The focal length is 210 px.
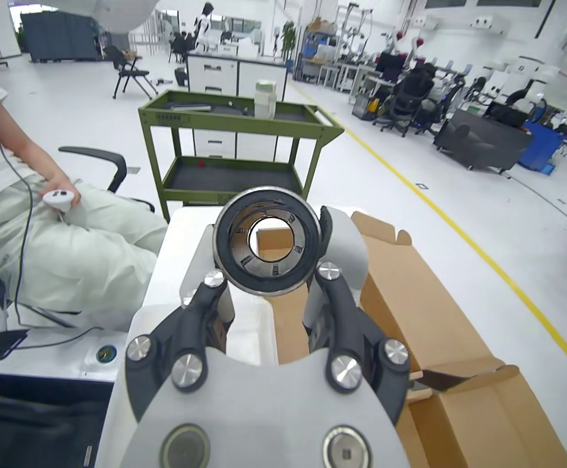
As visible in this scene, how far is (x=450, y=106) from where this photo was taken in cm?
378.1

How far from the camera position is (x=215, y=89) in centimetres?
157.9

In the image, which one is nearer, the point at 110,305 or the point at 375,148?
the point at 110,305

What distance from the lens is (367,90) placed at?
4.14 metres

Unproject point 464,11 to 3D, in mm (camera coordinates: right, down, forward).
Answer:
(4927, -5573, 4774)

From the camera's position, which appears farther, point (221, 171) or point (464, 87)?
point (464, 87)

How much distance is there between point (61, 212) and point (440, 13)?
935.7 cm

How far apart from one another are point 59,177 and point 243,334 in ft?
2.01

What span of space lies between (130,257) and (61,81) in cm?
513.7

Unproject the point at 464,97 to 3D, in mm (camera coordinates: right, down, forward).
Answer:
(3318, -2255, 3482)

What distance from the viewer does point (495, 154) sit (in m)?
2.84

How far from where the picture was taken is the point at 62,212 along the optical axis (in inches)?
20.96

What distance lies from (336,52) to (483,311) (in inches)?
248.98

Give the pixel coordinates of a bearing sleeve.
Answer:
[266, 277]

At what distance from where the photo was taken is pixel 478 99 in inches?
122.33

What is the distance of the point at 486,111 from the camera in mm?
2905

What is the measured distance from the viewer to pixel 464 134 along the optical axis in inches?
116.52

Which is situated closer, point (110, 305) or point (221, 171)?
point (110, 305)
